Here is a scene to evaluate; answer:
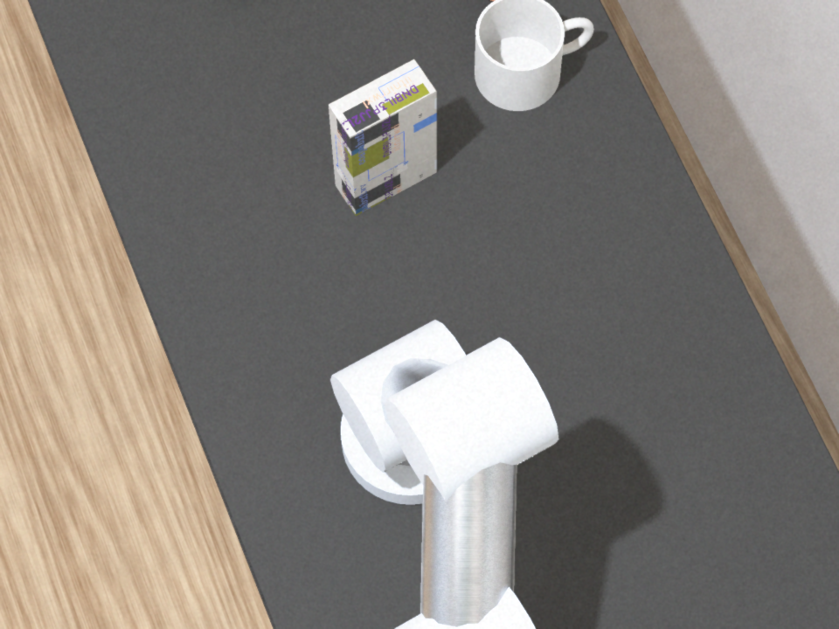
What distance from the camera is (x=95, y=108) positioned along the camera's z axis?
7.893 feet

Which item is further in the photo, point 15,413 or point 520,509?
point 15,413

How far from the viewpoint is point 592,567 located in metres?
2.20

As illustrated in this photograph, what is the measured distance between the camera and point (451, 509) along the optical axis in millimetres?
1920

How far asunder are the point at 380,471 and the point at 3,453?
1073 mm

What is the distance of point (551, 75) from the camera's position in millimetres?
2361

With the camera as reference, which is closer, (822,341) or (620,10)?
(822,341)

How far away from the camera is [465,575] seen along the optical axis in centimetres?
191.8

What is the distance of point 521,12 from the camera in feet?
7.83

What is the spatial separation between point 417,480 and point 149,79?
0.53 meters

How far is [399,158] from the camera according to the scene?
2.30 meters

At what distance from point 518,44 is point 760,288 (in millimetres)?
919

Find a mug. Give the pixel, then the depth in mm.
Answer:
(523, 51), 2425 mm

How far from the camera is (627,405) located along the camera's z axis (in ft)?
7.44

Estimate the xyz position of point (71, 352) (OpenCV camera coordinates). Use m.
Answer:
(-0.479, 0.052, 3.200)

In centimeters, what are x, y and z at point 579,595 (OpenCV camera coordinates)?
(15.1, 26.5, 219.2)

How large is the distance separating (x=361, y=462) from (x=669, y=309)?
351mm

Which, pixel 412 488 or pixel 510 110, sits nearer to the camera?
pixel 412 488
